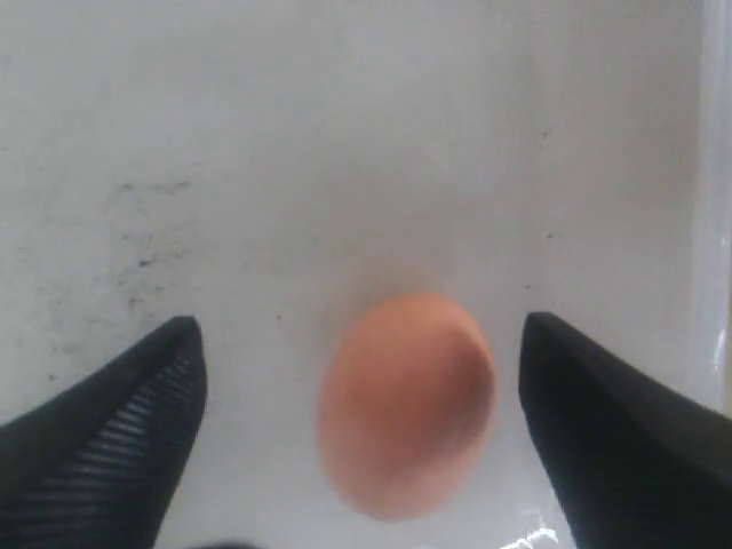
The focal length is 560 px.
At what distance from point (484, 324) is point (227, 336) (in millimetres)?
71

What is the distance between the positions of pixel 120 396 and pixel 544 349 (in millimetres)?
76

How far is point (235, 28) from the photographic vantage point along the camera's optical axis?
13.3 centimetres

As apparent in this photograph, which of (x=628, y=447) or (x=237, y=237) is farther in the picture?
(x=237, y=237)

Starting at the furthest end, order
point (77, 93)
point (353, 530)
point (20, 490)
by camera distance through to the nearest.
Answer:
1. point (353, 530)
2. point (77, 93)
3. point (20, 490)

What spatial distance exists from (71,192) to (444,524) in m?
0.139

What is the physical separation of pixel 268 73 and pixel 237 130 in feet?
0.051

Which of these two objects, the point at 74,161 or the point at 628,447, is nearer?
the point at 628,447

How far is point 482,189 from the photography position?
151 millimetres

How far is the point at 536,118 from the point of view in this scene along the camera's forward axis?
14.9cm

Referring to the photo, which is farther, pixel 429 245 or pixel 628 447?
pixel 429 245

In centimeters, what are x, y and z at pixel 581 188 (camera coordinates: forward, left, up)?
(15.5, -6.0, 1.7)

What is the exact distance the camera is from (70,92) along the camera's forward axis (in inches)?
5.19

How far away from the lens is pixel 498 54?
14.4 centimetres

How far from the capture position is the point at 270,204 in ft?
0.471

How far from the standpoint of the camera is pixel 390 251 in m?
0.151

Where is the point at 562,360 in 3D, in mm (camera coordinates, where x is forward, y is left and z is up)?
(103, -36, -20)

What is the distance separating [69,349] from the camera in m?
0.146

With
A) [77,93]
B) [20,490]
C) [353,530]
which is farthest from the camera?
[353,530]

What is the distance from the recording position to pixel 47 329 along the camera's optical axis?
0.473 feet

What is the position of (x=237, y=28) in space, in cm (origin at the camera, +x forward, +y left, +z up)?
(13.3, 3.0, 5.2)

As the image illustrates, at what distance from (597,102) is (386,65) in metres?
0.058
